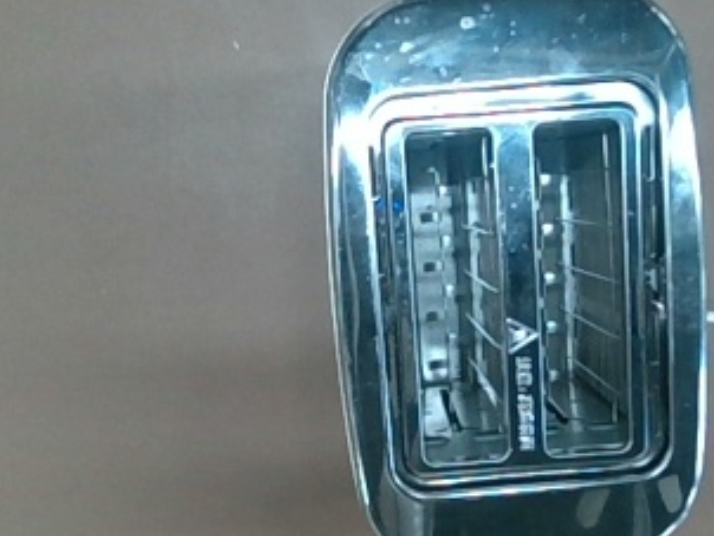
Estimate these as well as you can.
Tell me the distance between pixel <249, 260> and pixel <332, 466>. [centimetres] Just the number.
13.9
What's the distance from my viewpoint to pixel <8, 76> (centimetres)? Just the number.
55.5
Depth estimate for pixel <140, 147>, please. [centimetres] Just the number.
55.7
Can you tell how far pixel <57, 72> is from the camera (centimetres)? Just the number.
55.4
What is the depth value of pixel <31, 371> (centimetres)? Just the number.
56.6
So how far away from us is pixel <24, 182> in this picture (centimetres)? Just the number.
55.8
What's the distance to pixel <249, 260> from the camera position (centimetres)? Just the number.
56.2
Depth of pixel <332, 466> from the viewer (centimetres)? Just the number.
57.0
